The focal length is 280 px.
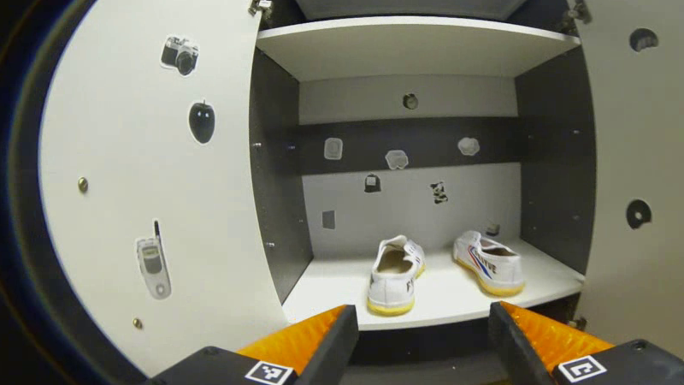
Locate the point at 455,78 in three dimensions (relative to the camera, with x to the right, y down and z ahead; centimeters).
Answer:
(23.4, -28.6, 51.0)

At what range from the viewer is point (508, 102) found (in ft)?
1.636

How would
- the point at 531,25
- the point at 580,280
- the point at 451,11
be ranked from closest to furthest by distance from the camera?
the point at 580,280 → the point at 531,25 → the point at 451,11

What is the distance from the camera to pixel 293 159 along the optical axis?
536 mm

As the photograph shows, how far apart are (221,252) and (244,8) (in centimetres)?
29.9

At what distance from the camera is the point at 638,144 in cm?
15.8

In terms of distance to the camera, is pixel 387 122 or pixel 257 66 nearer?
pixel 257 66

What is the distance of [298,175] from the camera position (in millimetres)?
567

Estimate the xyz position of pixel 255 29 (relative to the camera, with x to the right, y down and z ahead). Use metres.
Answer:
(-0.130, -0.227, 0.281)

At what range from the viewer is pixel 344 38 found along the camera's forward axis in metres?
0.348

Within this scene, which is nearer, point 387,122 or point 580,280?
point 580,280

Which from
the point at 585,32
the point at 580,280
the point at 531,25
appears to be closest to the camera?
the point at 585,32

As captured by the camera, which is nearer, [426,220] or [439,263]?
[439,263]

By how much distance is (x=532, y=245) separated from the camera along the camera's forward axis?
18.19 inches

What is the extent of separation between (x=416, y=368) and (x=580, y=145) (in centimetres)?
51.4

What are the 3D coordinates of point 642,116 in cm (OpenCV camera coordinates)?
(31.2, -9.3, 14.4)

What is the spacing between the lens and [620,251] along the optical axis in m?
0.192

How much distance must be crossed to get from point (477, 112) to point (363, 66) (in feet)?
0.887

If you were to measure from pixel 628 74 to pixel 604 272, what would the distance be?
297 millimetres

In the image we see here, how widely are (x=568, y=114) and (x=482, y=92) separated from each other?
0.771ft

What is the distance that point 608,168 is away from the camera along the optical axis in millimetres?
219

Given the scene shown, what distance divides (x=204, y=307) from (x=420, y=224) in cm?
47.3

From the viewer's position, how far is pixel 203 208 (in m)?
0.222
